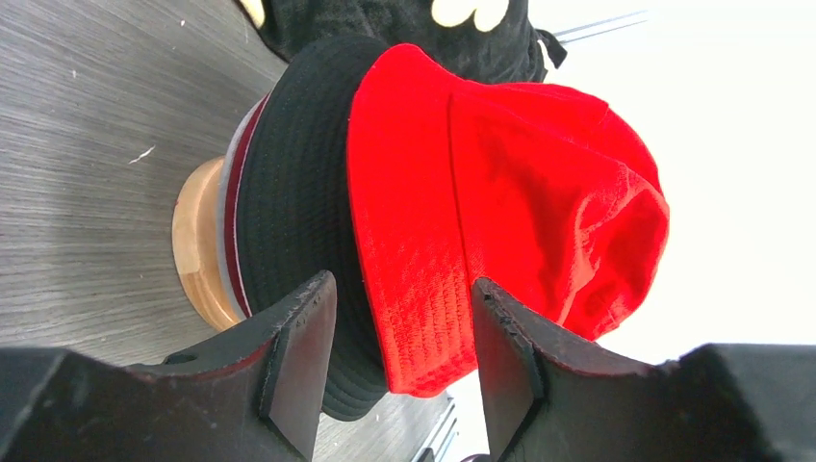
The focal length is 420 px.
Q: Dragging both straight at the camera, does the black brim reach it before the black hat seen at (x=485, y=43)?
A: yes
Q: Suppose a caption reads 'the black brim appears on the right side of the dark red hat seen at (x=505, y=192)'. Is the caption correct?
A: no
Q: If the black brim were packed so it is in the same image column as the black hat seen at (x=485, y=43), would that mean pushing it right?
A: yes
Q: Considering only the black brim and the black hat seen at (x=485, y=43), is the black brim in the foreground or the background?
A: the foreground
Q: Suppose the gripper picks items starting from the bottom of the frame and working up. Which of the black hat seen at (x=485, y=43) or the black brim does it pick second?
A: the black hat
